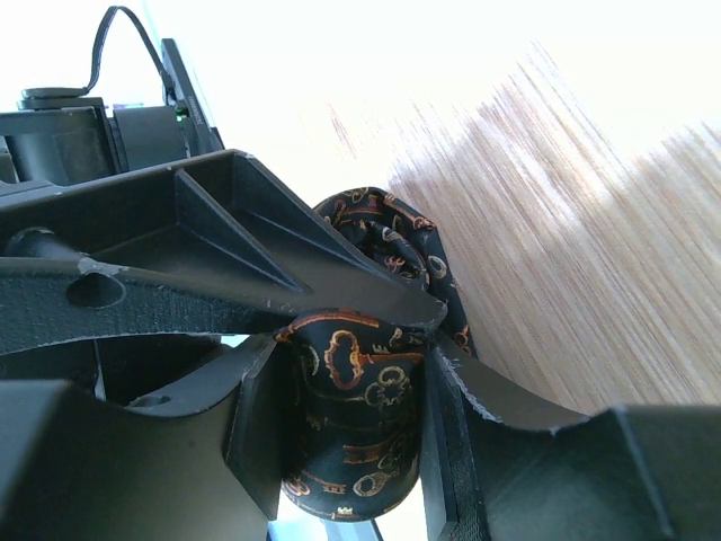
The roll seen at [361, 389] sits 5.1cm from the gripper's fingertips.
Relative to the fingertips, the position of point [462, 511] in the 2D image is lower.
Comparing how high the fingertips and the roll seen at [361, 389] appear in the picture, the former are higher.
